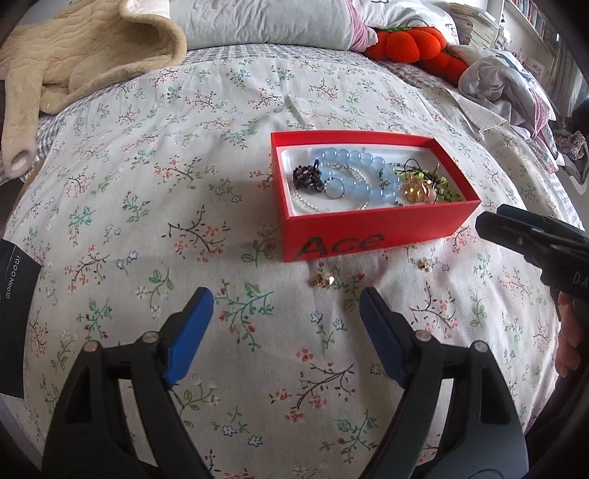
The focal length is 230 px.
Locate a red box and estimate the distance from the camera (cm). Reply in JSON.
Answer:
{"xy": [368, 230], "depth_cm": 15.3}

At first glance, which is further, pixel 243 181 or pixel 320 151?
pixel 243 181

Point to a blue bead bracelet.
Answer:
(363, 158)

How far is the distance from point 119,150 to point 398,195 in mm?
346

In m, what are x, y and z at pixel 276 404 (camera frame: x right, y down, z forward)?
(-0.005, 0.111, 0.116)

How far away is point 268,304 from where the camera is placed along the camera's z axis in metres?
0.158

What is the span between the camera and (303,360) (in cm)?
13.7

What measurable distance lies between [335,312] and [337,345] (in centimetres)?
2.6

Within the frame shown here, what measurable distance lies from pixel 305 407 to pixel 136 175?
0.911 feet

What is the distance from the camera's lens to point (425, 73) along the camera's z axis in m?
0.512

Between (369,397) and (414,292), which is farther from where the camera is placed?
(414,292)

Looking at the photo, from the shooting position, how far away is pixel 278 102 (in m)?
0.337

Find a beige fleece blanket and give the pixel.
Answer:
(81, 55)

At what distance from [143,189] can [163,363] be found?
0.670 feet

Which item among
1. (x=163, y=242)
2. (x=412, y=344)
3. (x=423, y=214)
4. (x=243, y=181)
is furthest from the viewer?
(x=243, y=181)

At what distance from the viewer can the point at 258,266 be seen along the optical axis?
17.3 cm

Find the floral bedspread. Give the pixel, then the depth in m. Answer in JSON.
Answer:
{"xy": [184, 184], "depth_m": 0.206}

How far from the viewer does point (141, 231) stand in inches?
6.86

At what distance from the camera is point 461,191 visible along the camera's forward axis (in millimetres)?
167

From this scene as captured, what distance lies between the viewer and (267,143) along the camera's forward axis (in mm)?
246

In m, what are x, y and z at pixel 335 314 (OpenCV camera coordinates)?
(0.038, 0.061, 0.157)
